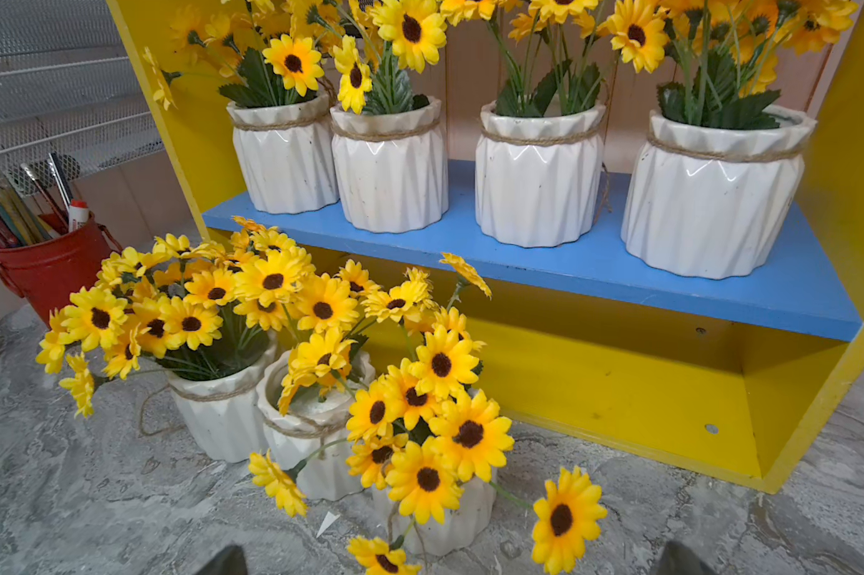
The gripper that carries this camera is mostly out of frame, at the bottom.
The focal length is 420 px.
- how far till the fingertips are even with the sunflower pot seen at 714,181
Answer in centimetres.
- Depth-wise, along the approach, the sunflower pot seen at 714,181 lies in front of the fingers by 18.9 cm.
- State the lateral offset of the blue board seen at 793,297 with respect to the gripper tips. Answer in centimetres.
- Laterally, the blue board seen at 793,297 lies away from the gripper tips by 20.1 cm to the right.
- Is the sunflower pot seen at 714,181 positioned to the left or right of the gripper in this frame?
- The sunflower pot seen at 714,181 lies to the gripper's right.
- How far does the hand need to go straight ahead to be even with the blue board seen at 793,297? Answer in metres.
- Projected onto the approach axis, the distance from the fingertips to the blue board seen at 793,297 comes to 0.171 m.
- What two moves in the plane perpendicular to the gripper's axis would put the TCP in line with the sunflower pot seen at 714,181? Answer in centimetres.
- To center the sunflower pot seen at 714,181 on the tool axis, the gripper moves 14.7 cm to the right and 5.2 cm up.
